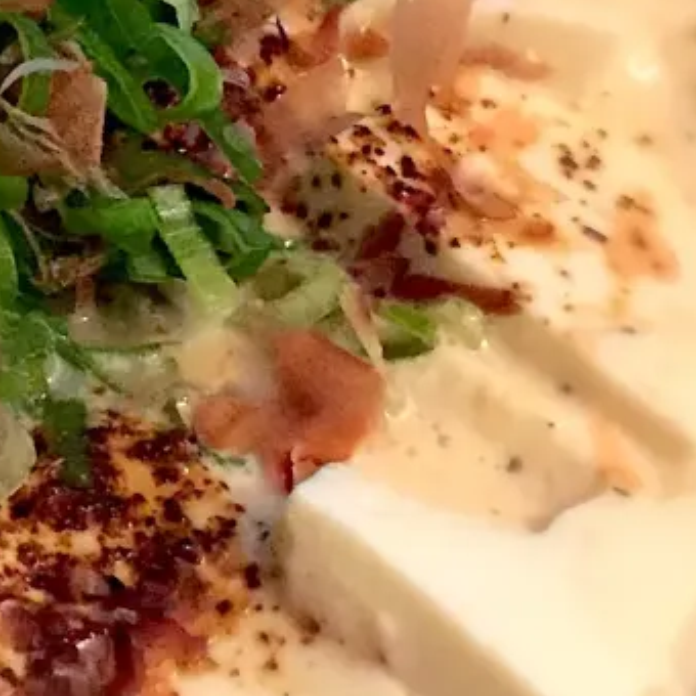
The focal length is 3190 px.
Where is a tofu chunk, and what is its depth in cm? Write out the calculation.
Pixel: (514, 613)
Endpoints: (285, 580), (682, 633)
Size in the image = √((682 − 285)² + (633 − 580)²) = 401 px
Real size ≈ 3.0 cm
Depth = focal length × real size ÷ size in the image = 3190 × 3.0 ÷ 401 = 23.9 cm
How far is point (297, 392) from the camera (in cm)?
25.5
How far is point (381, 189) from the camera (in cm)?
26.3
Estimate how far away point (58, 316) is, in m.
0.258
